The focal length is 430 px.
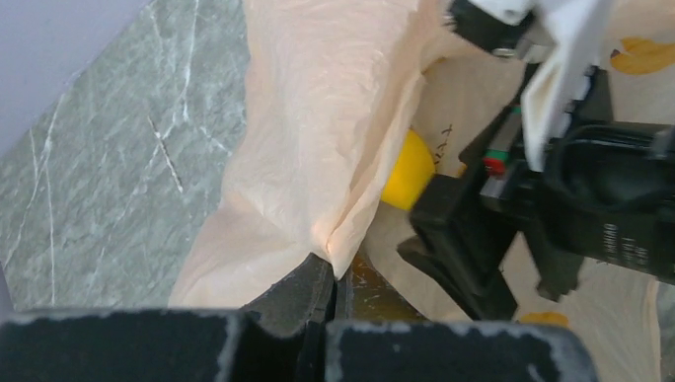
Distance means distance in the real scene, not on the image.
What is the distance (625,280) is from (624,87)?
0.416ft

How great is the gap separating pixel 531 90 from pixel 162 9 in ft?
1.558

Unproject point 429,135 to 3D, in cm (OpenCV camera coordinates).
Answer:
(7.5, -4.4, 33.9)

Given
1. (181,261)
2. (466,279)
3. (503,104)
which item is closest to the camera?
(466,279)

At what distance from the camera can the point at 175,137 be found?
454 mm

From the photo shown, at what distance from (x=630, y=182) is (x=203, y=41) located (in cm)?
42.8

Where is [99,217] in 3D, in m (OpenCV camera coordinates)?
(-0.264, 0.030, 0.486)

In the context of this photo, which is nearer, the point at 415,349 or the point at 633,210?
the point at 415,349

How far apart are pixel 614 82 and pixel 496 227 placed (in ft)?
0.610

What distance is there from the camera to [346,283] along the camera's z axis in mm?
94

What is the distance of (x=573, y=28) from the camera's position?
0.112 metres

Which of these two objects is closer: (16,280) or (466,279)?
(466,279)

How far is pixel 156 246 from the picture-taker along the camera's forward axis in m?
0.445

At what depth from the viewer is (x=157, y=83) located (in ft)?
1.564

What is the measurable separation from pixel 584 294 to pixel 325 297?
0.834 feet

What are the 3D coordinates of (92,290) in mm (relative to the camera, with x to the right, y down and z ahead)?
(-265, 108, 475)

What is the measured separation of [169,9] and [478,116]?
368 millimetres

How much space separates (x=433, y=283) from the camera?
0.321 meters

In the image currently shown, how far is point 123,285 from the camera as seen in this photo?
0.457 meters

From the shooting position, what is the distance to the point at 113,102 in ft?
1.646

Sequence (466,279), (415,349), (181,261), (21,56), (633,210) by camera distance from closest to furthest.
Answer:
(415,349), (633,210), (466,279), (181,261), (21,56)

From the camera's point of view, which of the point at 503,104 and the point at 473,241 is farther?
the point at 503,104

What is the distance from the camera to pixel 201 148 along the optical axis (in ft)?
1.436
